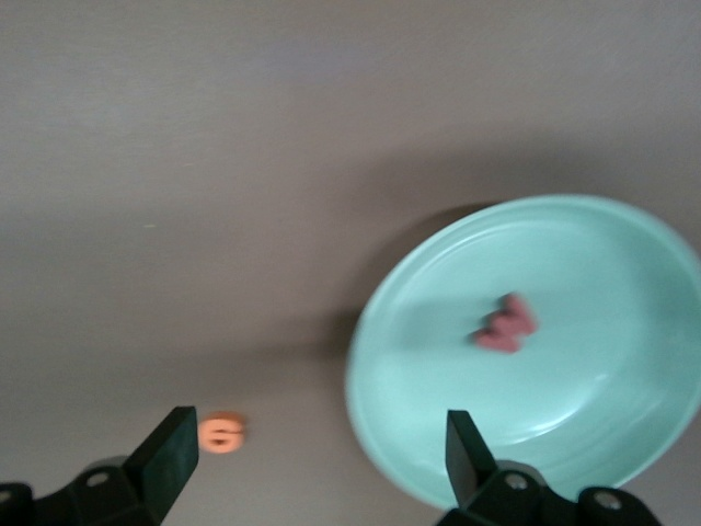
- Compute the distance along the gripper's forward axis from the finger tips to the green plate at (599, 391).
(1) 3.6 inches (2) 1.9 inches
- (1) 3.6 inches
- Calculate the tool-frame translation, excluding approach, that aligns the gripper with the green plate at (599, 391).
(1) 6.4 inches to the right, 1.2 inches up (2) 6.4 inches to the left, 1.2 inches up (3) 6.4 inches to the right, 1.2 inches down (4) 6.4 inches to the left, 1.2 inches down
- (3) 6.4 inches to the right, 1.2 inches down
